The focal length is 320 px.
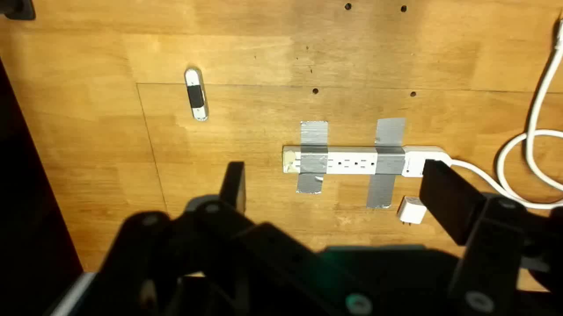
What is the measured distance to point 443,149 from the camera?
1.880ft

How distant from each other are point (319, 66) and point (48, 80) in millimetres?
471

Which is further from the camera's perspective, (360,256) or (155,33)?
(155,33)

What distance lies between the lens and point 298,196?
64.0 cm

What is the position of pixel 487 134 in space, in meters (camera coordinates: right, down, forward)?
(0.351, -0.044, 0.554)

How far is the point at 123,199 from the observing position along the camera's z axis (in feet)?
2.216

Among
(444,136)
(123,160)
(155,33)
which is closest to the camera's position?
(155,33)

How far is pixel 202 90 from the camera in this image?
0.535 meters

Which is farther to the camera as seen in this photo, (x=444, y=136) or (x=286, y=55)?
(x=444, y=136)

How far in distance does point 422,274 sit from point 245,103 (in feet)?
1.645

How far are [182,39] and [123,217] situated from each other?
40.5 centimetres

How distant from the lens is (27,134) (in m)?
0.608

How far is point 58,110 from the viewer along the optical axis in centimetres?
58.9

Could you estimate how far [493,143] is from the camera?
1.838ft

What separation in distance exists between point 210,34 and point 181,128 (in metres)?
0.177

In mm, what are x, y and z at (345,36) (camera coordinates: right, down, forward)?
(97, -190, 498)

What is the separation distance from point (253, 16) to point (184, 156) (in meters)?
0.285

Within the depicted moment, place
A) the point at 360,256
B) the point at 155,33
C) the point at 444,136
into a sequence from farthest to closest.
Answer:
the point at 444,136
the point at 155,33
the point at 360,256

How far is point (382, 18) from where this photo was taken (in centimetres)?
48.3

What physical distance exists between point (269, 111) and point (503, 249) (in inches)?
19.66

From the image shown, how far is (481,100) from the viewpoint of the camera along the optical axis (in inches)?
20.81

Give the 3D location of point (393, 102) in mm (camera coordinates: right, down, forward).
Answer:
(185, -95, 541)

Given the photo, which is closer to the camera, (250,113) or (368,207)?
(250,113)
